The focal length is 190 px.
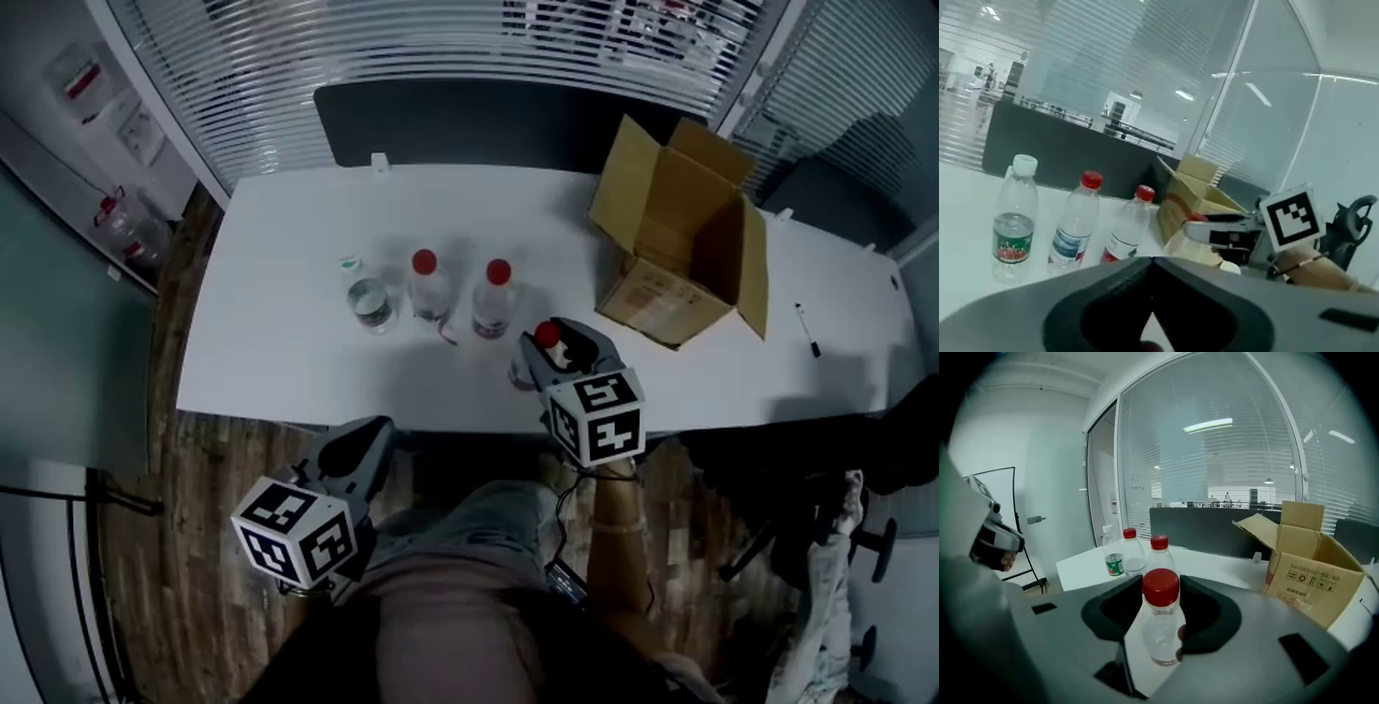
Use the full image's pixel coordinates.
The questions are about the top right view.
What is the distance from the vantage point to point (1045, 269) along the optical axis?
1.079 ft

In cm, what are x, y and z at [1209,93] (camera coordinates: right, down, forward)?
(26.1, -41.5, 89.3)

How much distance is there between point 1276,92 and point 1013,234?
155.6 cm

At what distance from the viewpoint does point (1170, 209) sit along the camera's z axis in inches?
25.97

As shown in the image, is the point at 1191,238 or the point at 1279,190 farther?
the point at 1279,190

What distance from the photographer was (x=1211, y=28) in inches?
29.30

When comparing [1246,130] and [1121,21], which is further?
[1246,130]

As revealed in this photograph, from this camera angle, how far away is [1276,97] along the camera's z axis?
46.32 inches

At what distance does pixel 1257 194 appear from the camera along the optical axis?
4.748 ft

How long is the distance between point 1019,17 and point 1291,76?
5.627 ft

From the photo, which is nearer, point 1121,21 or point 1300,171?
point 1121,21

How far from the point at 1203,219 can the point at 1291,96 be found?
1.571m

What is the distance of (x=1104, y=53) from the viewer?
0.596 m

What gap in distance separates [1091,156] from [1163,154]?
1.006ft

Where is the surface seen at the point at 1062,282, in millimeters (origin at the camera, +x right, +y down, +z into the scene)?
(-40, 46, 70)

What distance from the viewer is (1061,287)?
2.61 inches

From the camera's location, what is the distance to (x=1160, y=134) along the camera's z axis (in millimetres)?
854

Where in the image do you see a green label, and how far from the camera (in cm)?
(1012, 247), 22.7 cm
